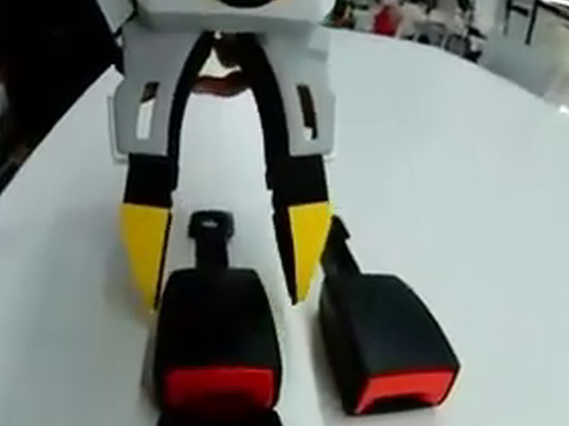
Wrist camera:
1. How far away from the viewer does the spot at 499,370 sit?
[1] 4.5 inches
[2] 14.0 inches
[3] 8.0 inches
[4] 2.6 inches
3
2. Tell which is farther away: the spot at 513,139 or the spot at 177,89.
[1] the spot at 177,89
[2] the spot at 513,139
2
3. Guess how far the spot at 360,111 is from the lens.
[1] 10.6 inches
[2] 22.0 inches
2
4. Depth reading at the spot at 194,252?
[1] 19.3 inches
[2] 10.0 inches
2
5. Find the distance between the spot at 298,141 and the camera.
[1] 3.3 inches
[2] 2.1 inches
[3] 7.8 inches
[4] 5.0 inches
3
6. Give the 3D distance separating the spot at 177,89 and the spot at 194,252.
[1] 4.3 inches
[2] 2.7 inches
1
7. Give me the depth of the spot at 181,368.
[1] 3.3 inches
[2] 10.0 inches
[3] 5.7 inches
3
